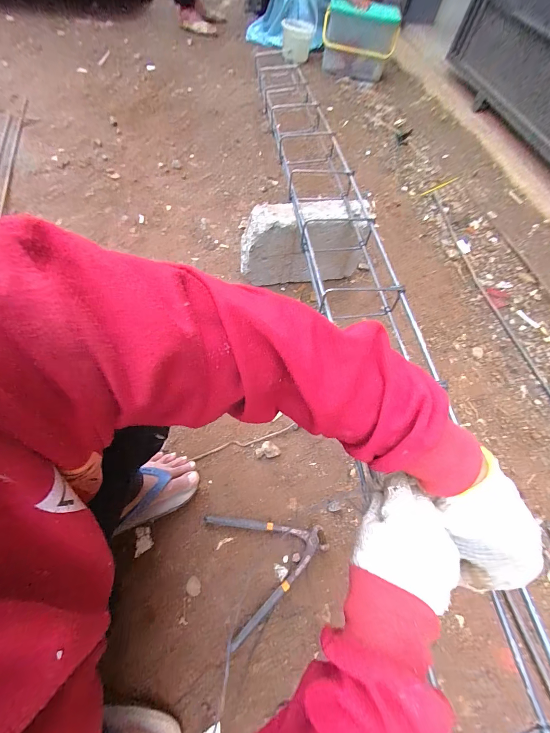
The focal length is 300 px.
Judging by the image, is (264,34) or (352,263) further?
(264,34)

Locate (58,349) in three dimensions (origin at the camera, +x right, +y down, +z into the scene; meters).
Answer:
(-0.087, -0.007, 0.122)

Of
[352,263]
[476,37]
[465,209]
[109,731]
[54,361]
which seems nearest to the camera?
[54,361]

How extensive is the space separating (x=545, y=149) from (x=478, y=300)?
2.564 feet

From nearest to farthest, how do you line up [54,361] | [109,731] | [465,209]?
[54,361], [109,731], [465,209]

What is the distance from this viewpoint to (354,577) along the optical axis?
241mm

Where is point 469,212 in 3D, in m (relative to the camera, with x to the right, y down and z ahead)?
(0.660, -0.524, 1.029)

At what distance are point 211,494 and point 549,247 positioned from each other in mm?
1229

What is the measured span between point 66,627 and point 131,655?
43.2 centimetres

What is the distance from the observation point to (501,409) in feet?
2.343

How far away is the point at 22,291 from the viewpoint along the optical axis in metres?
0.114

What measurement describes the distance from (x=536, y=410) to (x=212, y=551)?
78.4 cm

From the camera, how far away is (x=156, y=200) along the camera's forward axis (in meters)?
1.053

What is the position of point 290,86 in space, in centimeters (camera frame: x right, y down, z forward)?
(5.7, -101.0, 109.0)

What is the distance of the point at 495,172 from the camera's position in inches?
44.44

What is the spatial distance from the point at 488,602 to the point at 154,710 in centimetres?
55.6

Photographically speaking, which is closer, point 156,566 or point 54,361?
point 54,361

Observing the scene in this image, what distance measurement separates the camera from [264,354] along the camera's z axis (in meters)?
0.189

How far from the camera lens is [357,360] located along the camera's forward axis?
0.686ft

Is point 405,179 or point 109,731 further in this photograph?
point 405,179

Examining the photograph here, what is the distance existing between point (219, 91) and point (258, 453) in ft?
5.138

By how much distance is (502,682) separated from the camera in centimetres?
48.3

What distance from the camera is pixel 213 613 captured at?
495mm
